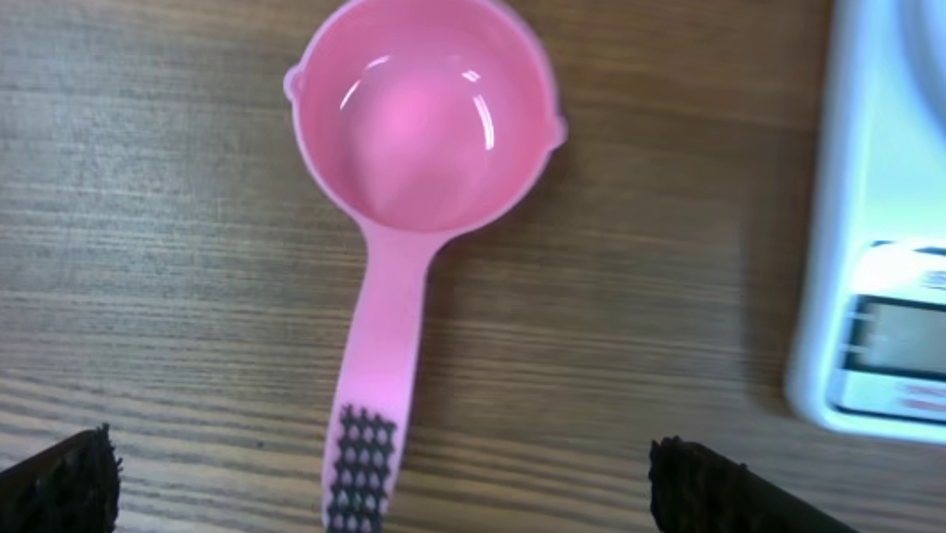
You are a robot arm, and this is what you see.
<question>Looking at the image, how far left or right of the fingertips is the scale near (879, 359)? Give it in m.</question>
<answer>right 0.152 meters</answer>
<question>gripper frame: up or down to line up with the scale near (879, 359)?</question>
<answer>down</answer>
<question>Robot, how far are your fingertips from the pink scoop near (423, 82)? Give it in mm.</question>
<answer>132 millimeters</answer>
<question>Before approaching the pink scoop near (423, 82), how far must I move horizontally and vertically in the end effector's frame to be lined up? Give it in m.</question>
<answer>right 0.009 meters, up 0.042 meters</answer>
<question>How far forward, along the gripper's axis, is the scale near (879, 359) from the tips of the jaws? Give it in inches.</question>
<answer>3.1 inches</answer>
